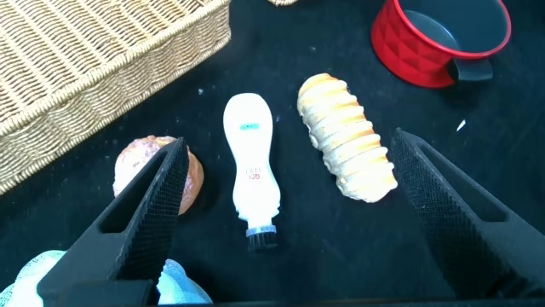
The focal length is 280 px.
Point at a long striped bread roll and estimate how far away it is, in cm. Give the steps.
Location: (345, 137)
Opposite edges: (310, 77), (379, 198)
Size in the image = √((379 - 310)² + (198 - 77)²) = 139 px
Actual size ≈ 14.5 cm
Depth = focal length · actual size / size in the image = 280 · 14.5 / 139 = 29.2 cm
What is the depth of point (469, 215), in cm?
7.4
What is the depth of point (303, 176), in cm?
28.6
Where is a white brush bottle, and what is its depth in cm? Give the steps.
Location: (247, 114)
Opposite edges: (244, 94), (263, 248)
Size in the image = √((263 - 244)² + (248 - 94)²) = 155 px
Actual size ≈ 14.7 cm
Depth = focal length · actual size / size in the image = 280 · 14.7 / 155 = 26.6 cm
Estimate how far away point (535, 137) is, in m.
0.346
